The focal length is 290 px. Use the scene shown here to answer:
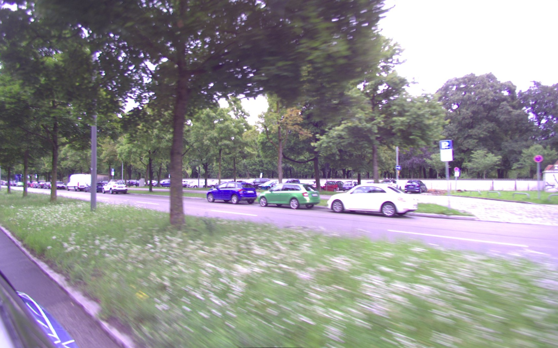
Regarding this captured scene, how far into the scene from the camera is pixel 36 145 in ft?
62.6

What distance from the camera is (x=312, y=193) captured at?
53.1 ft

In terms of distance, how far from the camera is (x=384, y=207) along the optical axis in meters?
12.8

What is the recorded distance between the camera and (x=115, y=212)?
10.5 metres

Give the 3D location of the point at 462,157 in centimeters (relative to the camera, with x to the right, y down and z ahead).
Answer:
(3250, -258, 5020)

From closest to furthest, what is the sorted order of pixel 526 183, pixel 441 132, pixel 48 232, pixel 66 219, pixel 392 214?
pixel 48 232, pixel 66 219, pixel 392 214, pixel 441 132, pixel 526 183

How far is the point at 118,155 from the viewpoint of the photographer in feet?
131

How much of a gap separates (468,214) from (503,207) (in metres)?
6.08

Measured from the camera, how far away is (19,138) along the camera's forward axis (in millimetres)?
16044

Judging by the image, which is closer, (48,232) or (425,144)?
(48,232)

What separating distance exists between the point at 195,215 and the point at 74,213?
14.9ft

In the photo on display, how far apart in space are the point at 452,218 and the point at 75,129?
17.8m

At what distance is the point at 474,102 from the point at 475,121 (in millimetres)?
4040

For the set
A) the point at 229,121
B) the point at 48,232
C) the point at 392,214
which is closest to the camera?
the point at 48,232

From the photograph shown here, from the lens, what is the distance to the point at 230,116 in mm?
26331

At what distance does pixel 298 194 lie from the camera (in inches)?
639

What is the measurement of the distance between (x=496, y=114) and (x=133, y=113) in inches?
2243

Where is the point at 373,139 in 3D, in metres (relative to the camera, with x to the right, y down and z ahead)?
(5.30, -1.74, 15.61)

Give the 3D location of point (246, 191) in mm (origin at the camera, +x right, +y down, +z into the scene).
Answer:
(-1923, 1227, 19808)

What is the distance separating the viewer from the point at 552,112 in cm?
4327

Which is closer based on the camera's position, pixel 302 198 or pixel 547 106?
pixel 302 198

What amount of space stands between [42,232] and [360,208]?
38.5ft
